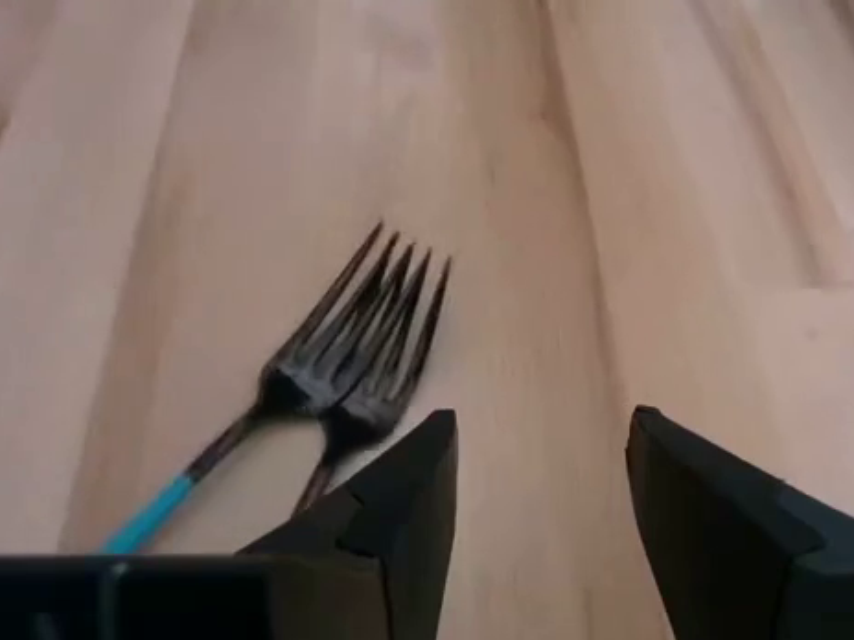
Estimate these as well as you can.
### The dark fork at <323, 361> within 5.5 in of the fingers' ends?
Yes

